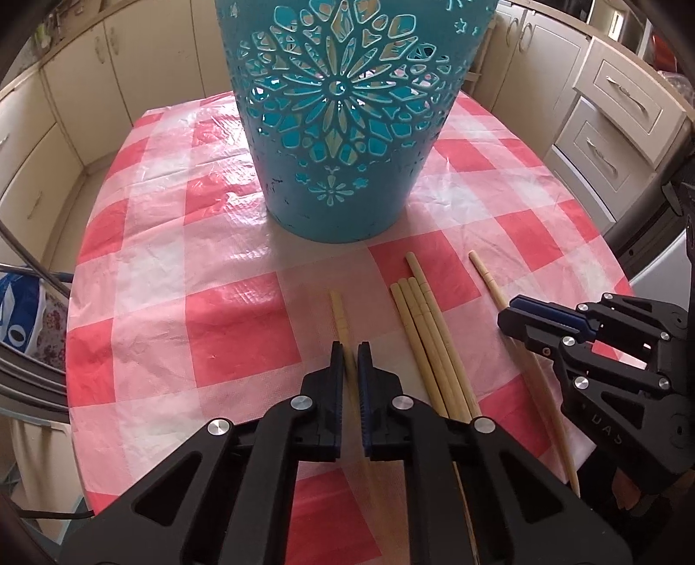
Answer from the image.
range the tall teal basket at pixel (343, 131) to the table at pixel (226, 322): 10.9cm
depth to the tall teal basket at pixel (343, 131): 9.1cm
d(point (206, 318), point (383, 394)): 10.1cm
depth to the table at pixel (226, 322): 13.2cm
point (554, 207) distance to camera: 20.9cm
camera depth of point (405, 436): 6.6cm
